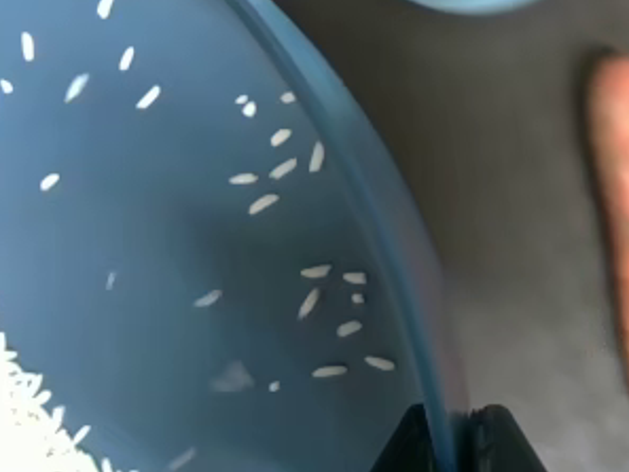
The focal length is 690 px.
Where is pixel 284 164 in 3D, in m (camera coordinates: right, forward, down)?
(-0.005, 0.123, -0.013)

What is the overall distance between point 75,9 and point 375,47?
0.145m

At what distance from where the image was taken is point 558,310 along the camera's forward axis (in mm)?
232

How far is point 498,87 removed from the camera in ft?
0.813

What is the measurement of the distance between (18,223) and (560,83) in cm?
18.5

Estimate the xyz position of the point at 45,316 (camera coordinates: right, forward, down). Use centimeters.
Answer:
(-5.2, 15.0, 1.6)

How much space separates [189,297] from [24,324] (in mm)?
37

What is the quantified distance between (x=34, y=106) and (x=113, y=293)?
3.9 centimetres

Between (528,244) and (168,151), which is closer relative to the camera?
(168,151)

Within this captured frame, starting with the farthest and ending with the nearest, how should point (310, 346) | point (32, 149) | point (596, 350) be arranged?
point (596, 350) → point (32, 149) → point (310, 346)

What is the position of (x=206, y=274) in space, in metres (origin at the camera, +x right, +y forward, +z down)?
(-0.019, 0.136, 0.007)

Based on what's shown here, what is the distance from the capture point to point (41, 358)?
0.496 feet

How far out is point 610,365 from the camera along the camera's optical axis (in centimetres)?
22.7

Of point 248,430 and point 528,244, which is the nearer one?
point 248,430

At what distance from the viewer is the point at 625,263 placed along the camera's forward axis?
0.707ft

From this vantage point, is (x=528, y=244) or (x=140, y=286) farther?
(x=528, y=244)

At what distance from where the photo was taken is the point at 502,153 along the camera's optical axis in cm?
24.4

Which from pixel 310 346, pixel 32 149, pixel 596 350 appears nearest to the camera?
pixel 310 346

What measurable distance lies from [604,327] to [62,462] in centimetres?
16.9

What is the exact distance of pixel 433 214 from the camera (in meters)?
0.244

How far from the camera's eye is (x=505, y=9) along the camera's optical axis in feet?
0.826

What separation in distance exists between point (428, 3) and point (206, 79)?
0.481 ft

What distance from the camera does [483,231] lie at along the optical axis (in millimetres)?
241
